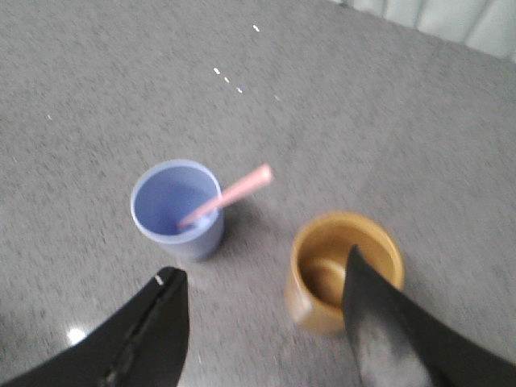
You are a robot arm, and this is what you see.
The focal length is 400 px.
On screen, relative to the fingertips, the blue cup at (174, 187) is higher.
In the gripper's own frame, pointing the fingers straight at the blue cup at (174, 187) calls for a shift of 0.08m to the left and 0.07m down.
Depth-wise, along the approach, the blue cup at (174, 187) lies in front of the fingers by 0.26m.
